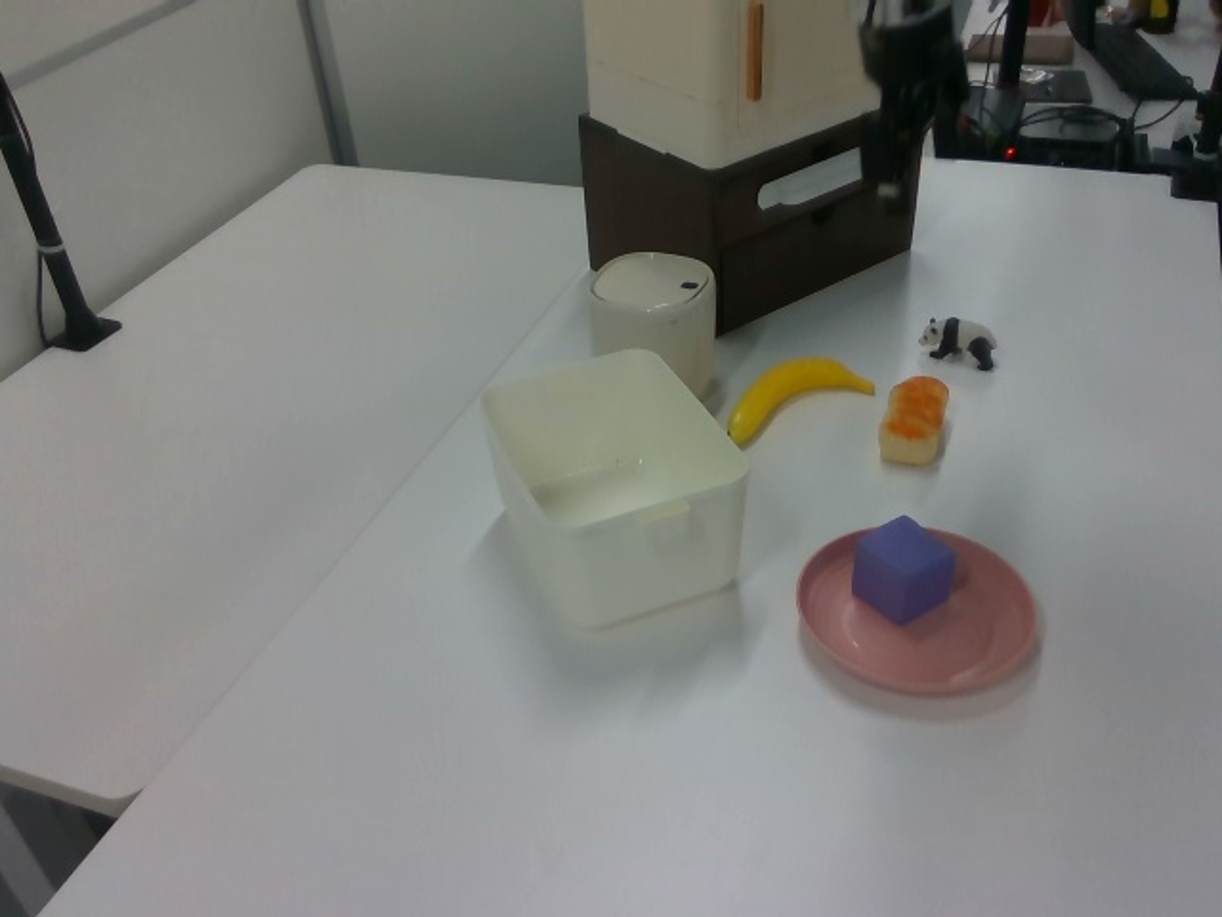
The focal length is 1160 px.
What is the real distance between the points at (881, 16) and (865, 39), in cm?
3.6
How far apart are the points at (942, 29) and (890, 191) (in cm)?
13.7
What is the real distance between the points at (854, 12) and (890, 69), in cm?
5.4
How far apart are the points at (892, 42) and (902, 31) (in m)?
0.01
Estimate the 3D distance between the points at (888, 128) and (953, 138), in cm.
13.0
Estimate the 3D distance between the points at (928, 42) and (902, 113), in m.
0.06
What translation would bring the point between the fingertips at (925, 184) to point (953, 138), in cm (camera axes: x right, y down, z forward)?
2.6, -4.1, 0.1
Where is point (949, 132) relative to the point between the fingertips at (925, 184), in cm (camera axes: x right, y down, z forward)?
2.2, -4.6, -0.1
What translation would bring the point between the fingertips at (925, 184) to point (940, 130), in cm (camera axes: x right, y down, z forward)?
1.5, -4.9, 0.4
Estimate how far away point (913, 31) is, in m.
0.91
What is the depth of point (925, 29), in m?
0.91
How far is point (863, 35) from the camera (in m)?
0.94
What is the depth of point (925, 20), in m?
0.93
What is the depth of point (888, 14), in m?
0.90
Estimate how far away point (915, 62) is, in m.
0.93
